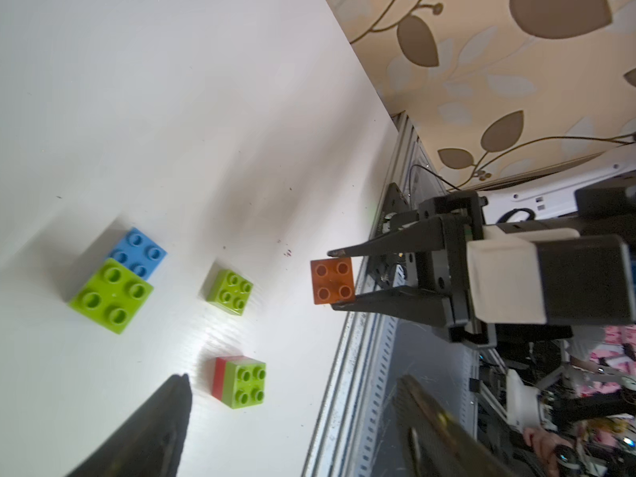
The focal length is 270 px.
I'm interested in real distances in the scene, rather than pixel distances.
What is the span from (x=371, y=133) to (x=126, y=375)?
498 millimetres

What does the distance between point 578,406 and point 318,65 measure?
1.062m

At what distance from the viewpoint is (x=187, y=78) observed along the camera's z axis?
256 mm

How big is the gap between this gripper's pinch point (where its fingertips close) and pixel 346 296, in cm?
11.6

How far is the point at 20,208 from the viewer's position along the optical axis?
158 mm

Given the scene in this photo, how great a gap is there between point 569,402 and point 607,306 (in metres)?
1.010

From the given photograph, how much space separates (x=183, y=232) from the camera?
23.6 centimetres

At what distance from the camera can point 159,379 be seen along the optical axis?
0.207 metres

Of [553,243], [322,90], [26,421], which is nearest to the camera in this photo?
[553,243]

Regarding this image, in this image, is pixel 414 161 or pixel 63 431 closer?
pixel 63 431

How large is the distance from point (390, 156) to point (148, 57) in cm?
44.6

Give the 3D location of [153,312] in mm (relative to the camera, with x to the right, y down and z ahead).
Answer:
(-137, 58, 210)

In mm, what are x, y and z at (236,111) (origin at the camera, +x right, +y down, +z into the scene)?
(-94, -136, 296)

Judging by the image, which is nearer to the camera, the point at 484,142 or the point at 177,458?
the point at 177,458

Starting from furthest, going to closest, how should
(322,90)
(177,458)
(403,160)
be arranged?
(403,160) → (322,90) → (177,458)

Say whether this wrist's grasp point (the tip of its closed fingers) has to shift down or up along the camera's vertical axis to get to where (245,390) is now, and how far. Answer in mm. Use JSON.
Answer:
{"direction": "down", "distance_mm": 72}

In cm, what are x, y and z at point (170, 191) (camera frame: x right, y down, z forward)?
(-13.5, -4.0, 23.1)

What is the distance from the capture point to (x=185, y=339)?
22.6 centimetres

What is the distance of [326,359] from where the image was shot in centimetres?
35.2

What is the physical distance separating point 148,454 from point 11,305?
0.172 metres

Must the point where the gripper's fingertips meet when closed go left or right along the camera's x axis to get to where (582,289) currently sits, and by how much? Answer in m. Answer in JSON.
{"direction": "right", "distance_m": 0.113}

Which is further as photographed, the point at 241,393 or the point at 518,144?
the point at 518,144

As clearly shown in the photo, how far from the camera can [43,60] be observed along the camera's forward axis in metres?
0.175

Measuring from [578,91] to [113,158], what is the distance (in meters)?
0.747

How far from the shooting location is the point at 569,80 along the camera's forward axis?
527mm

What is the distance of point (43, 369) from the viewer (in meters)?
0.158

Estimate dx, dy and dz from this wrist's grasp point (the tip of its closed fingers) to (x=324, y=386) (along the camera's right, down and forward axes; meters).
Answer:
(0.016, 0.127, 0.248)
